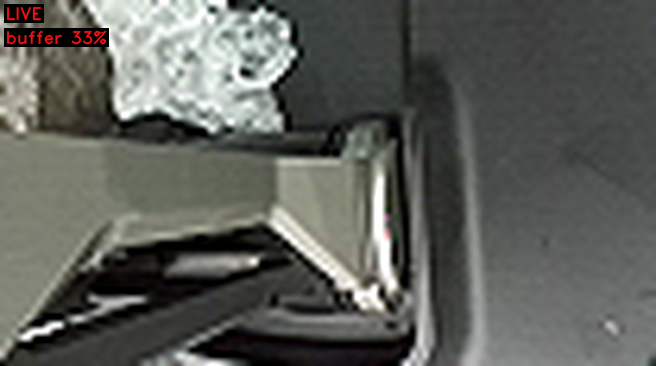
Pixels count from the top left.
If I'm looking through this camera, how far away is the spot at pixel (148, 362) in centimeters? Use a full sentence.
The distance between the lens and the spot at pixel (148, 362) is 18.5 cm.
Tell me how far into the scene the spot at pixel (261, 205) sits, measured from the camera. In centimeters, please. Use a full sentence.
The spot at pixel (261, 205) sits 23.9 cm from the camera.
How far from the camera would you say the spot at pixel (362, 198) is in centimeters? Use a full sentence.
The photo places the spot at pixel (362, 198) at a depth of 33.3 cm.
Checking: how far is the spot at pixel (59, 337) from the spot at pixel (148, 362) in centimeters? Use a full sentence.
Measured point to point, the spot at pixel (59, 337) and the spot at pixel (148, 362) are 3.2 cm apart.
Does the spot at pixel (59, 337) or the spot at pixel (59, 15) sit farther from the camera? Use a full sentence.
Between the spot at pixel (59, 337) and the spot at pixel (59, 15), the more distant from the lens is the spot at pixel (59, 15).
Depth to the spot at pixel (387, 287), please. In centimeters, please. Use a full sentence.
The distance between the lens and the spot at pixel (387, 287) is 35.4 cm.
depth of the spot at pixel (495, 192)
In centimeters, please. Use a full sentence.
The depth of the spot at pixel (495, 192) is 38.7 cm.
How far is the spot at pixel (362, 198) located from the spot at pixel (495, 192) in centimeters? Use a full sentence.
Taking depth into account, the spot at pixel (362, 198) and the spot at pixel (495, 192) are 10.6 cm apart.
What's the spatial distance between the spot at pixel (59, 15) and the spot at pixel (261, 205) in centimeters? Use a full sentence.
The 3D distance between the spot at pixel (59, 15) and the spot at pixel (261, 205) comes to 15.1 cm.
